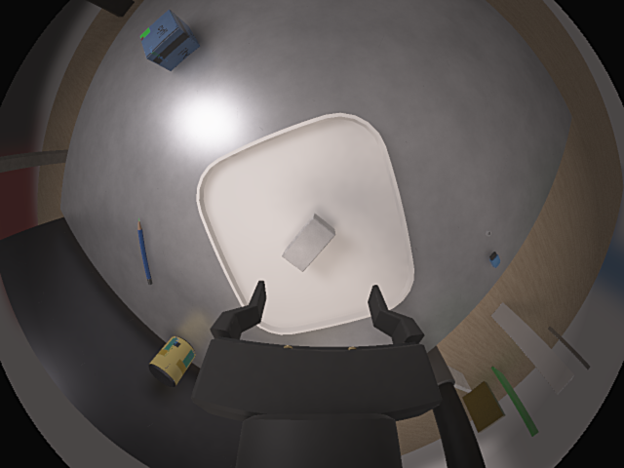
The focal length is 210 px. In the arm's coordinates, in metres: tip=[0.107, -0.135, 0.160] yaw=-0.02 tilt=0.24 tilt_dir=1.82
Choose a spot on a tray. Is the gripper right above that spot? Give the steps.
Tray: pixel (282, 200)
Spot straight below the gripper: (322, 244)
Gap right in the image ≈ -0.058 m
Gap up in the image ≈ 0.050 m
Image right, in the arm's axes = (cos(yaw), sin(yaw)) = (cos(-0.02), sin(-0.02)) = (1.000, -0.020)
Image up, in the arm's axes = (-sin(yaw), cos(yaw)) = (0.020, 1.000)
Move = gap right × image right + gap up × image up = -0.058 × (1.000, -0.020) + 0.050 × (0.020, 1.000) = (-0.057, 0.051) m
Target = tip + move = (0.107, -0.135) + (-0.057, 0.051) = (0.050, -0.084) m
Distance to move = √((-0.057)² + 0.051²) = 0.076 m
Lined up (within 0.02 m)? 0.076 ≥ 0.02, so no
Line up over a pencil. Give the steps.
Pencil: pixel (143, 253)
Spot straight below the gripper: (322, 244)
Gap right in the image ≈ -0.349 m
Gap up in the image ≈ -0.059 m
Image right, in the arm's axes = (cos(yaw), sin(yaw)) = (cos(-0.02), sin(-0.02)) = (1.000, -0.020)
Image up, in the arm's axes = (-sin(yaw), cos(yaw)) = (0.020, 1.000)
Move = gap right × image right + gap up × image up = -0.349 × (1.000, -0.020) + (-0.059) × (0.020, 1.000) = (-0.350, -0.052) m
Target = tip + move = (0.107, -0.135) + (-0.350, -0.052) = (-0.243, -0.187) m
Distance to move = √((-0.350)² + (-0.052)²) = 0.354 m
Already lined up (within 0.02 m)? 0.354 ≥ 0.02, so no
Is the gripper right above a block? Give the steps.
Block: pixel (309, 243)
Spot straight below the gripper: (322, 244)
Gap right in the image ≈ -0.016 m
Gap up in the image ≈ 0.002 m
Image right, in the arm's axes = (cos(yaw), sin(yaw)) = (cos(-0.02), sin(-0.02)) = (1.000, -0.020)
Image up, in the arm's axes = (-sin(yaw), cos(yaw)) = (0.020, 1.000)
Move = gap right × image right + gap up × image up = -0.016 × (1.000, -0.020) + 0.002 × (0.020, 1.000) = (-0.016, 0.002) m
Target = tip + move = (0.107, -0.135) + (-0.016, 0.002) = (0.091, -0.133) m
Distance to move = √((-0.016)² + 0.002²) = 0.016 m
Lined up (within 0.02 m)? 0.016 < 0.02, so yes
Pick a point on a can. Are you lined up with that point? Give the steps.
Can: pixel (172, 361)
Spot straight below the gripper: (322, 244)
Gap right in the image ≈ -0.294 m
Gap up in the image ≈ -0.276 m
Image right, in the arm's axes = (cos(yaw), sin(yaw)) = (cos(-0.02), sin(-0.02)) = (1.000, -0.020)
Image up, in the arm's axes = (-sin(yaw), cos(yaw)) = (0.020, 1.000)
Move = gap right × image right + gap up × image up = -0.294 × (1.000, -0.020) + (-0.276) × (0.020, 1.000) = (-0.300, -0.270) m
Target = tip + move = (0.107, -0.135) + (-0.300, -0.270) = (-0.193, -0.405) m
Distance to move = √((-0.300)² + (-0.270)²) = 0.404 m
Lined up (within 0.02 m)? 0.404 ≥ 0.02, so no
